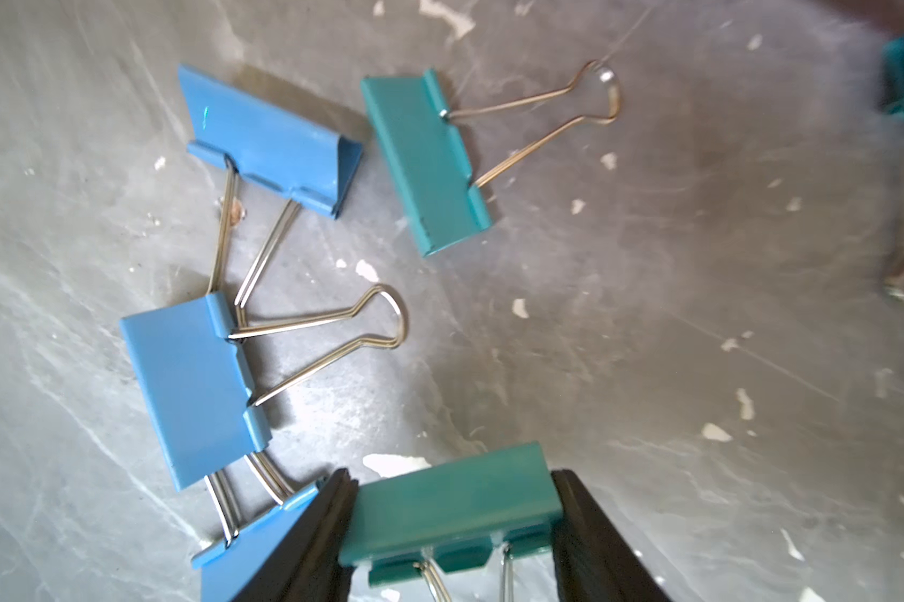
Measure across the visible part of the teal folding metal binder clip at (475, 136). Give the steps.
Physical size ≈ 8.2 cm
Edges: (389, 169), (618, 84)
Size in the image = √((618 - 389)² + (169 - 84)²) = 244 px
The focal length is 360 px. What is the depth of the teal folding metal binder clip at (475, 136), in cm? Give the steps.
Distance from the camera = focal length · physical size / size in the image = 360 · 8.2 / 244 = 12.1 cm
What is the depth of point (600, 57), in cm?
12.2
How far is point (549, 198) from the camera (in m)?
0.124
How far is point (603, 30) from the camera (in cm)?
12.1
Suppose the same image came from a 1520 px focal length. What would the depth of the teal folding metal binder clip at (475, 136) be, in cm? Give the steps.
Distance from the camera = focal length · physical size / size in the image = 1520 · 8.2 / 244 = 51.1 cm
